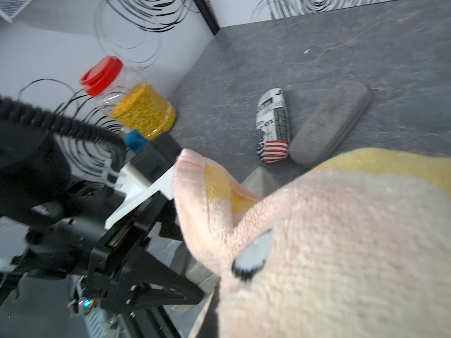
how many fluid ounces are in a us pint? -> 16 fluid ounces
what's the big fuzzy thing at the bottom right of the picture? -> a pale pink and yellow plush toy
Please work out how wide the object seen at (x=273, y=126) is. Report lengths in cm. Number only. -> 7
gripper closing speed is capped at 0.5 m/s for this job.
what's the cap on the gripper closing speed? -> the gripper closing speed is capped at 0.5 m/s.
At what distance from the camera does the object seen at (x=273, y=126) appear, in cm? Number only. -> 37
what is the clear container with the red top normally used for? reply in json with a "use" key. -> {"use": "storing small items or dry food"}
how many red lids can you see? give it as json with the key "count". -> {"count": 1}
